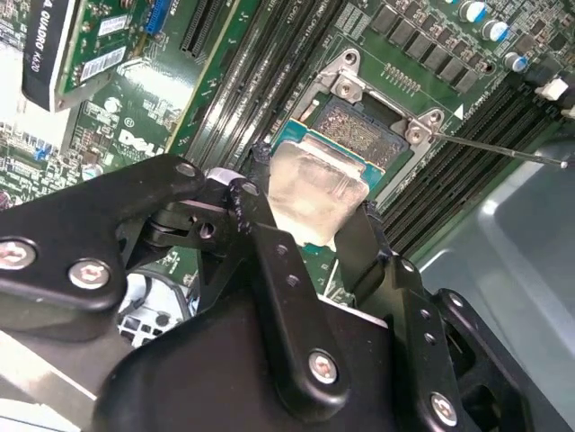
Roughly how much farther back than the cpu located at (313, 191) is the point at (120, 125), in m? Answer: About 0.047 meters further away.
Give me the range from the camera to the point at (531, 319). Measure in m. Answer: 0.164 meters, roughly.
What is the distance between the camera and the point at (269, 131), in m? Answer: It's 0.192 meters away.
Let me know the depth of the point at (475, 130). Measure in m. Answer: Looks like 0.191 meters.
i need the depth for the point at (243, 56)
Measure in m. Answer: Depth: 0.170 meters.
